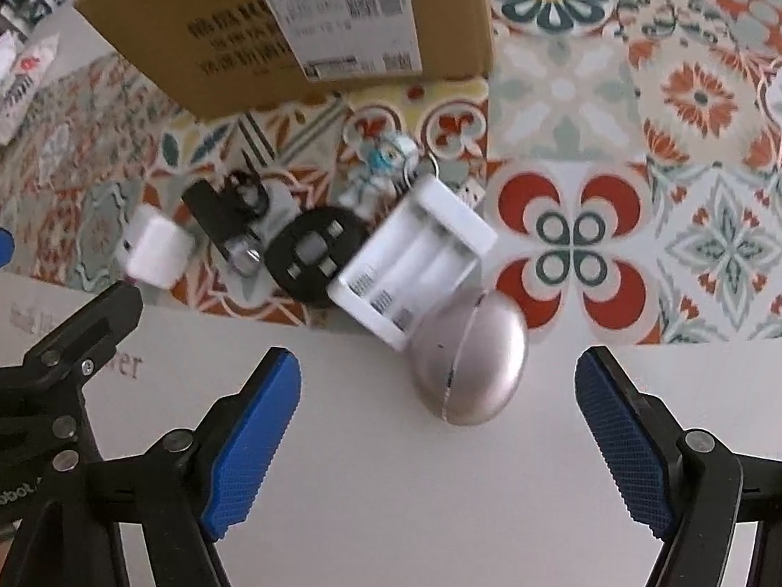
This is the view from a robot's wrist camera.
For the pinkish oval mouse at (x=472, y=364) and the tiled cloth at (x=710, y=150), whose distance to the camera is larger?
the tiled cloth
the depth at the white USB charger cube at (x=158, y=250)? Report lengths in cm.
around 23 cm
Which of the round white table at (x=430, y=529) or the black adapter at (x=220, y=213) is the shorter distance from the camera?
the round white table
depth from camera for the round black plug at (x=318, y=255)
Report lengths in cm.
around 21 cm
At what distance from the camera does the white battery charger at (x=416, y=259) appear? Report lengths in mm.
around 209 mm
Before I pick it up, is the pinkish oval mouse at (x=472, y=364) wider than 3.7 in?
no
